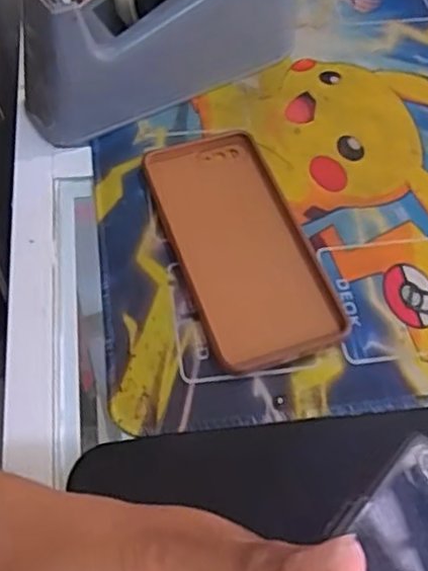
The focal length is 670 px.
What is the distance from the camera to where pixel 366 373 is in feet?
1.24

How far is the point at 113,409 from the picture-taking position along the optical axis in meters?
0.36

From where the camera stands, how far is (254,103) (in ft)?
1.50

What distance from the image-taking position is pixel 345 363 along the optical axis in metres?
0.38

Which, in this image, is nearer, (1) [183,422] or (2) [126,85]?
(1) [183,422]

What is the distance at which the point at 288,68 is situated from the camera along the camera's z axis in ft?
1.56

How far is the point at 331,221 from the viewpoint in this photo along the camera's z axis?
0.42 meters

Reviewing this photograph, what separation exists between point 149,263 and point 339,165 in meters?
0.15

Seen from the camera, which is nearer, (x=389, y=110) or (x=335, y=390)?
(x=335, y=390)

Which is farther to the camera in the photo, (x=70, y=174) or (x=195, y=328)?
(x=70, y=174)

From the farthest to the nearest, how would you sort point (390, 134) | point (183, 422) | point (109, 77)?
point (390, 134), point (109, 77), point (183, 422)

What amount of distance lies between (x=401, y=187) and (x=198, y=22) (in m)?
0.17

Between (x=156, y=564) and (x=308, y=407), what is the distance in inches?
6.80

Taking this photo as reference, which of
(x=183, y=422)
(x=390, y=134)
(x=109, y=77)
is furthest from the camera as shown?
(x=390, y=134)

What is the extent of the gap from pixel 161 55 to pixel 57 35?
0.236 feet

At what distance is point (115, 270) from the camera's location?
39.6cm

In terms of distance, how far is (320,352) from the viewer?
0.38m

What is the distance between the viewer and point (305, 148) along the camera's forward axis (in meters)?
0.45

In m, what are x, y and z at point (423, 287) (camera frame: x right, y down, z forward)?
(0.123, -0.001, 0.404)

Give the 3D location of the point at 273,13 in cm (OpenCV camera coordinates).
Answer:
(4.0, -18.1, 42.9)

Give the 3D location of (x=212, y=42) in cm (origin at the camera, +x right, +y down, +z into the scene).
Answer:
(0.0, -16.0, 42.5)

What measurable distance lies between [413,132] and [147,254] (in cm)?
20.7

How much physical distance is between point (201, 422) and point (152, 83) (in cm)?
21.7
